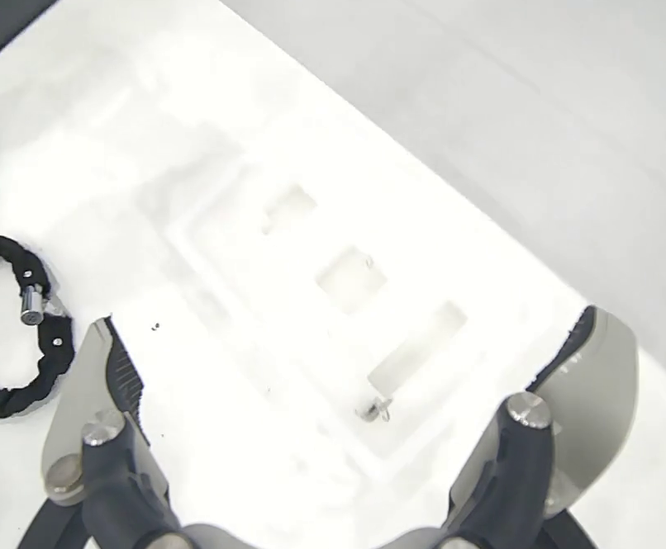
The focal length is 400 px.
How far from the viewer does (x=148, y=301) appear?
1.306ft

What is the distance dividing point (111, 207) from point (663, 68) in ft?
4.778

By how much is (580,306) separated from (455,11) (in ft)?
4.004

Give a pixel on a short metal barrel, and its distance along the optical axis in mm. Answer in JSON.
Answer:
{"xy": [34, 300], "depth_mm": 377}

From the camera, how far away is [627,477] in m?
0.310

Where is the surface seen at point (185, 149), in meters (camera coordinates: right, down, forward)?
(-0.166, -0.138, 0.437)

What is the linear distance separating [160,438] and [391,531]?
22.8 cm

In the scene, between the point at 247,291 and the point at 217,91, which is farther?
the point at 217,91

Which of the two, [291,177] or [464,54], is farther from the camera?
[464,54]

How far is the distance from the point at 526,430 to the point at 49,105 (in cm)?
62.0

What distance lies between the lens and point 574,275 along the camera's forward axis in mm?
963

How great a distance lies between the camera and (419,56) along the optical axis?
1180 mm

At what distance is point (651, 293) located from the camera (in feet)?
3.042

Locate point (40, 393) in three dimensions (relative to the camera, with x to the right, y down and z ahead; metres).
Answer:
(-0.291, 0.117, 0.367)

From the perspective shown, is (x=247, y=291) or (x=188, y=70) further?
(x=188, y=70)

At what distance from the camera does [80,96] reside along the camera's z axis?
18.93 inches

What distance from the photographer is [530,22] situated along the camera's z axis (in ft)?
3.852

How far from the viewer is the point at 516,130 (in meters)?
1.085
